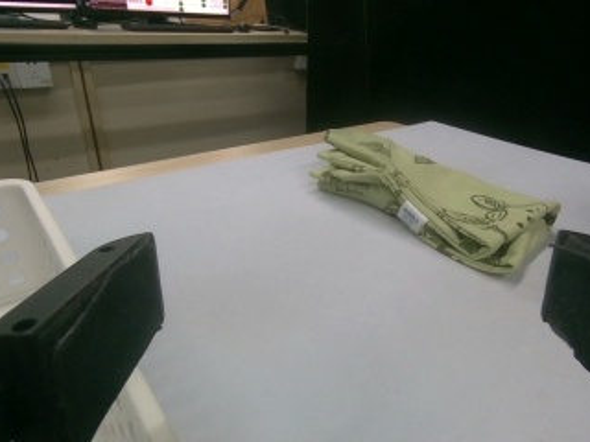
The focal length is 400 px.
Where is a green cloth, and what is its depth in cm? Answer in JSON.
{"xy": [483, 223], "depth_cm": 32.5}
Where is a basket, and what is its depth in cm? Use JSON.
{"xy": [0, 251], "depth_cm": 23.2}
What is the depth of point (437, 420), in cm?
19.3
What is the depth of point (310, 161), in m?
0.498
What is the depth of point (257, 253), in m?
0.315
